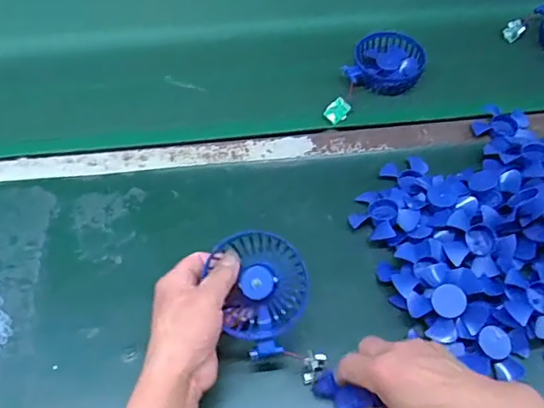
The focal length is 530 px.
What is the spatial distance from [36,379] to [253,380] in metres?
0.19

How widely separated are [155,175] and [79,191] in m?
0.08

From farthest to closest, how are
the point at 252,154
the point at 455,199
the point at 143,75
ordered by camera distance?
the point at 143,75, the point at 252,154, the point at 455,199

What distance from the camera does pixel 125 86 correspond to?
3.114 ft

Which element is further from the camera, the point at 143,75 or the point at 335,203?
the point at 143,75

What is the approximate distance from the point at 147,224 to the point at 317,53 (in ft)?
0.99

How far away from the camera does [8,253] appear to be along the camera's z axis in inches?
21.35

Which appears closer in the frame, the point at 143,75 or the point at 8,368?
the point at 8,368

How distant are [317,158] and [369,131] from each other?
78 mm

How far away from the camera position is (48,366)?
18.84 inches

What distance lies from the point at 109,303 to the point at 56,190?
0.15 m

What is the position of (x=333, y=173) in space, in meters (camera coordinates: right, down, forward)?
(0.069, -0.035, 0.591)

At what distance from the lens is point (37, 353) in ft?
1.59

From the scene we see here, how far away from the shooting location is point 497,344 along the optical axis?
464 mm

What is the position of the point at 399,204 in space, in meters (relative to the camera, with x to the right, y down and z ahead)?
(0.134, 0.001, 0.551)

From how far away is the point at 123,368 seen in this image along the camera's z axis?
1.557 ft

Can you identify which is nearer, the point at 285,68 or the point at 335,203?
the point at 335,203

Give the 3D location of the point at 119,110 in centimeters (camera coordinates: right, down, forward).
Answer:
(-26.9, -16.5, 96.6)

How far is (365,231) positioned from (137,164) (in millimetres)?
265

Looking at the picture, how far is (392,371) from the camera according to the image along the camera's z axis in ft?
1.27

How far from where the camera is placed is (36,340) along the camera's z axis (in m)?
0.49

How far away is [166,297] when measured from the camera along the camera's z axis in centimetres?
42.8

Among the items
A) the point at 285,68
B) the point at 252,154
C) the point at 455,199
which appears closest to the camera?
the point at 455,199
